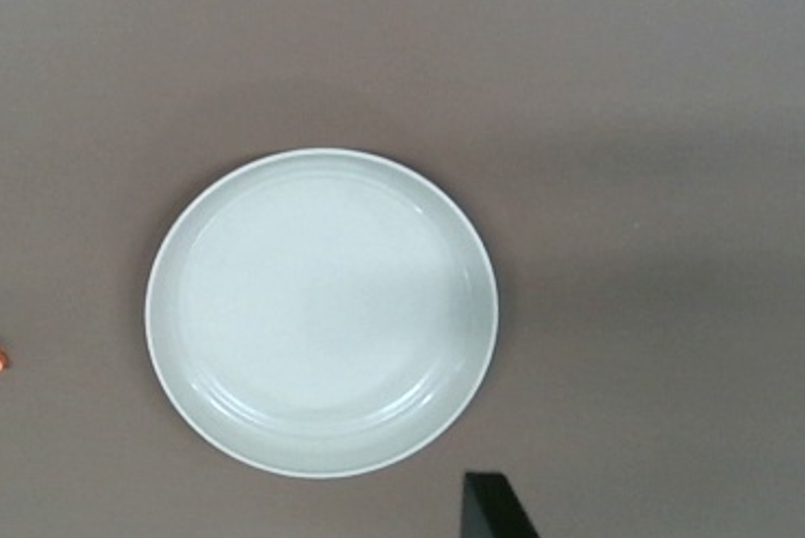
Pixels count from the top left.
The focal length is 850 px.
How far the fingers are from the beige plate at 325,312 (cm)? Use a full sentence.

The beige plate at 325,312 sits 33.5 centimeters from the gripper's fingertips.

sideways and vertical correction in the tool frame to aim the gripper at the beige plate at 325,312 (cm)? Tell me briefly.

Move 4.1 centimeters right and 5.4 centimeters down.

